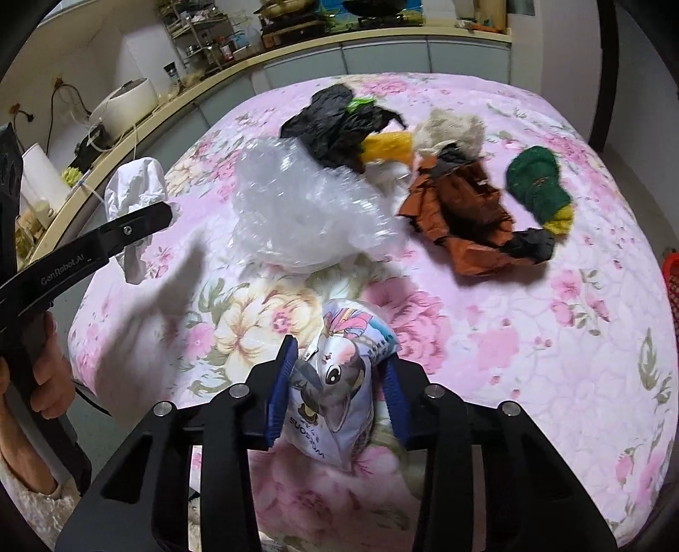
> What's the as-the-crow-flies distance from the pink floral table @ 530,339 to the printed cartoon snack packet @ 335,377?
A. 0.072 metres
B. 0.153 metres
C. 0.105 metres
C
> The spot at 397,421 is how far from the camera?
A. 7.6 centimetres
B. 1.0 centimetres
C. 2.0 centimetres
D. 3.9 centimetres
A
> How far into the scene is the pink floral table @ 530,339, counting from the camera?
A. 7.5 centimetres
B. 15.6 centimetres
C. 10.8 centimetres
C
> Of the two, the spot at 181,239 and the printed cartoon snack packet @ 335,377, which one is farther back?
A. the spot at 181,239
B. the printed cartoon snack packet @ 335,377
A
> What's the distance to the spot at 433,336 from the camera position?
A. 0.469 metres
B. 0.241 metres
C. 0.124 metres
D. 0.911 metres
C
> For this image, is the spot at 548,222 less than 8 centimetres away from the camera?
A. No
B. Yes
A
